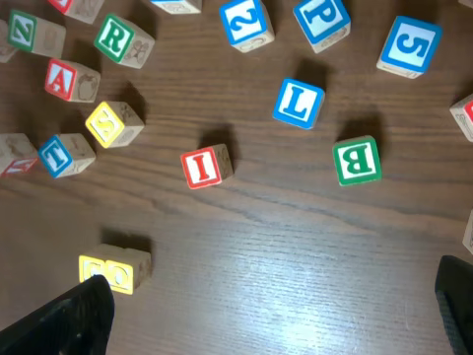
Prompt: Can you tell me whether the green-lettered cube @ (x=357, y=157) or the blue-lettered cube @ (x=411, y=43) is farther from the gripper's fingertips?
Response: blue-lettered cube

Prompt: Within the camera frame, is the green-lettered cube @ (x=357, y=157) situated up or down from the white blue-L cube @ (x=244, y=18)?
Response: down

Prompt: Compared to the green-lettered cube @ (x=357, y=157), is the white blue-L cube @ (x=244, y=18) more to the left or to the right in this photo?
Response: left

